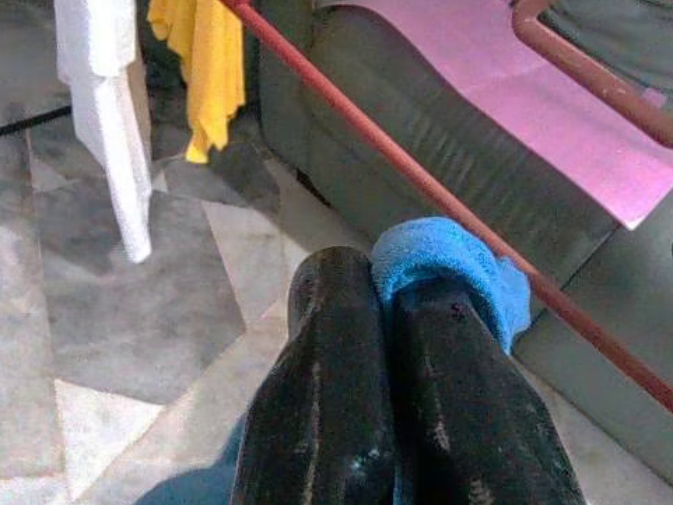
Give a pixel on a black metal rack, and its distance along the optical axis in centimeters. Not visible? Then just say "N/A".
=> N/A
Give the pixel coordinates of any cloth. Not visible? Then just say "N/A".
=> 448,266
